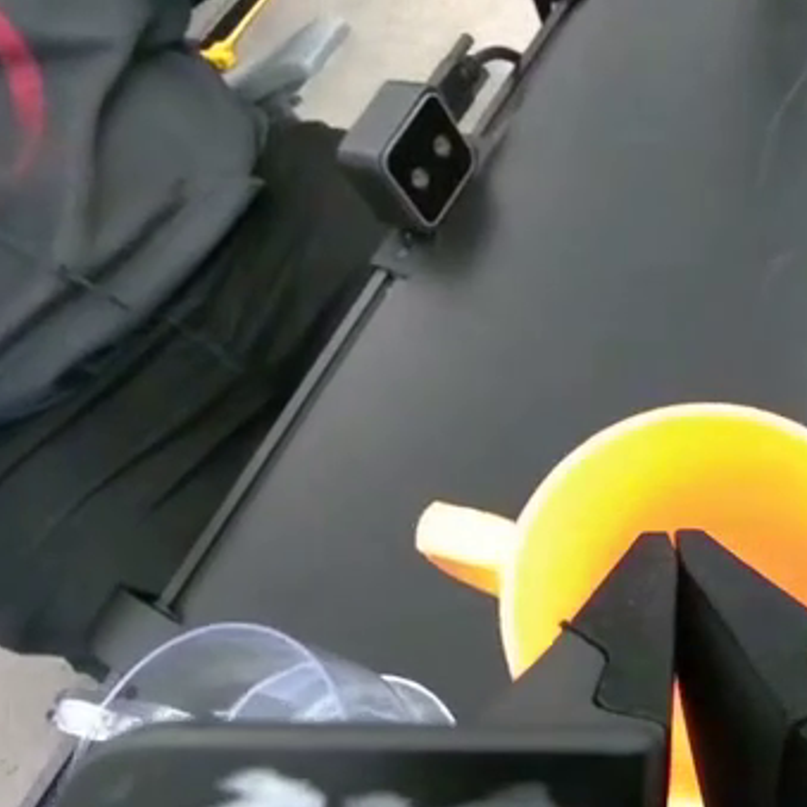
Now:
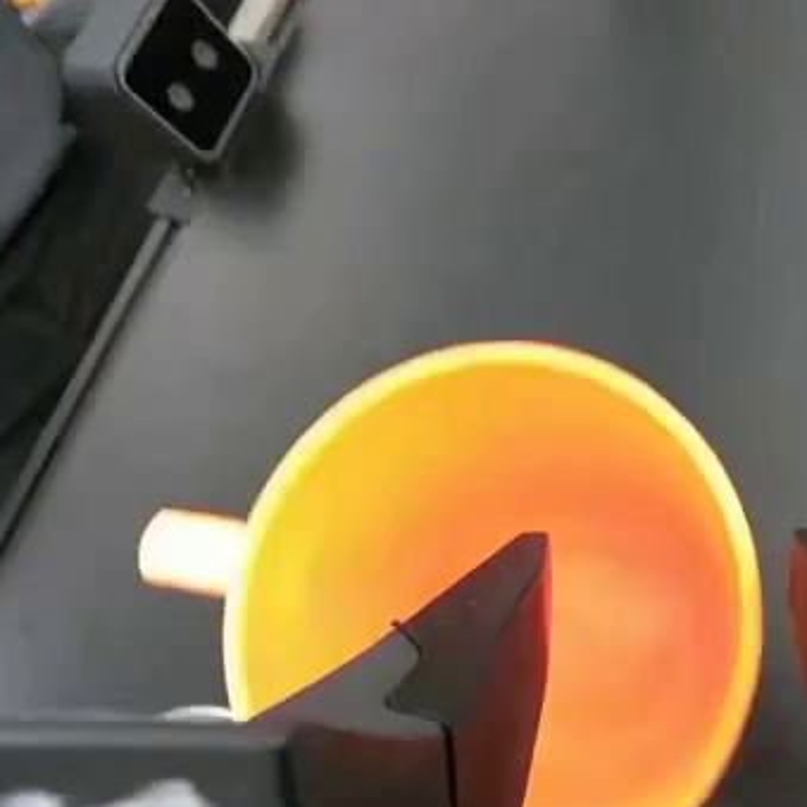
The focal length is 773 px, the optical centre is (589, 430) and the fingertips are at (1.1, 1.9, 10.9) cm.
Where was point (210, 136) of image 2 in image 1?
[434, 211]
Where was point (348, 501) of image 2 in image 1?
[586, 509]
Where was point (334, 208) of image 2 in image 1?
[522, 276]
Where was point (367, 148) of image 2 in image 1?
[554, 230]
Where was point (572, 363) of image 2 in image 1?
[788, 427]
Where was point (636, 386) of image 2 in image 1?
out of view
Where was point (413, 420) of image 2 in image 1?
[651, 453]
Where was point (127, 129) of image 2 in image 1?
[371, 200]
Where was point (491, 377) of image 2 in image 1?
[720, 427]
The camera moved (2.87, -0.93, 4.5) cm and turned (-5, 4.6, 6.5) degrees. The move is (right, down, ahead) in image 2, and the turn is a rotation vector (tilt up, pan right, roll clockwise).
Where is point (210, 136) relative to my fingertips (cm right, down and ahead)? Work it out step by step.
Same point in image 1: (434, 211)
Lens distortion: small
With the camera's turn undone = (434, 211) rotated by (5, -4.6, -6.5) degrees = (334, 154)
Disparity in x = 334 - 210 = 124 px
Pixels from centre = 334 - 589 = -255 px
Depth = (focal length · move right - pixels from centre · move ahead) / disparity = (773 · 2.87 - (-255) · 4.5) / 124 = (2218.51 - (-1147.5)) / 124 = 3366.01 / 124 = 27.1 cm
Right of the camera ≈ -13.5 cm
Down from the camera ≈ -10.4 cm
Offset = (right, down, depth) - fingertips = (-13.5, -10.4, 27.1) - (1.1, 1.9, 10.9) = (-14.6, -12.3, 16.2) cm
Would closing now pinch that exact spot? no
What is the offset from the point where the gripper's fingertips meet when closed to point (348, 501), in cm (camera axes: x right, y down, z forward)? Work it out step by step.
Same point in image 1: (586, 509)
Lens distortion: small
With the camera's turn undone = (586, 509) rotated by (5, -4.6, -6.5) degrees = (529, 445)
Disparity in x = 529 - 348 = 181 px
Pixels from centre = 529 - 589 = -60 px
Depth = (focal length · move right - pixels from centre · move ahead) / disparity = (773 · 2.87 - (-60) · 4.5) / 181 = (2218.51 - (-270)) / 181 = 2488.51 / 181 = 13.7 cm
Right of the camera = (x - centre x) · depth / focal length = (348 - 589) · 13.7 / 773 = -4.3 cm
Down from the camera = (y - centre y) · depth / focal length = (501 - 430) · 13.7 / 773 = 1.3 cm
Offset = (right, down, depth) - fingertips = (-4.3, 1.3, 13.7) - (1.1, 1.9, 10.9) = (-5.4, -0.6, 2.8) cm
Would closing now pinch that exact spot? no
